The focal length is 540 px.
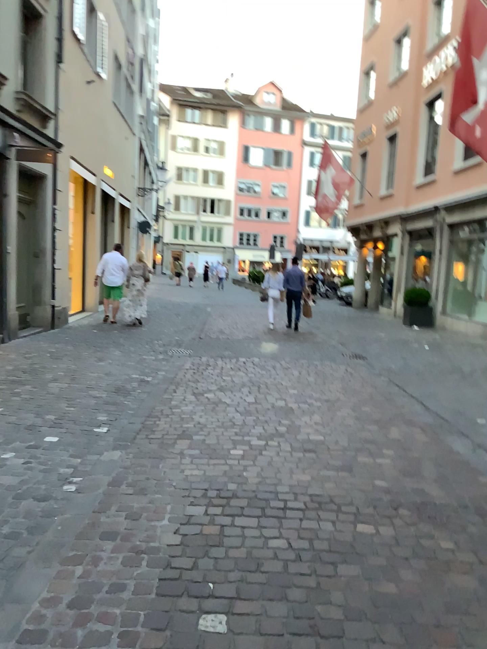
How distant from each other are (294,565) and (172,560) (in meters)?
0.56

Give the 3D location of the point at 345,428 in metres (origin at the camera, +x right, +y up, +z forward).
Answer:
(0.90, -0.98, 4.74)

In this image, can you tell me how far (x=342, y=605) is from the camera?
2.16 meters

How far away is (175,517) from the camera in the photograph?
2.88 metres

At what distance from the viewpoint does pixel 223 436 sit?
171 inches

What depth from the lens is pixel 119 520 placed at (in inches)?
112

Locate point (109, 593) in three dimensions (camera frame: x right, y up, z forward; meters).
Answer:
(-0.55, -1.13, 2.19)

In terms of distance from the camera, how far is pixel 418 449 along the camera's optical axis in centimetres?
430

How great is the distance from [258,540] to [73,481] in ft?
4.31

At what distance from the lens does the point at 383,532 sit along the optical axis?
2820 millimetres

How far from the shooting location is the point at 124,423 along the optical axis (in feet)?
14.9

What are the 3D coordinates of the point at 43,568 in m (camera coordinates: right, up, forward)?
(-0.90, -1.13, 2.41)

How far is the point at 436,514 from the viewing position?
3.10 m

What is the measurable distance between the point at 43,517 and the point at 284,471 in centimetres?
153

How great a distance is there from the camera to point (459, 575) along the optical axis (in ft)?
8.08
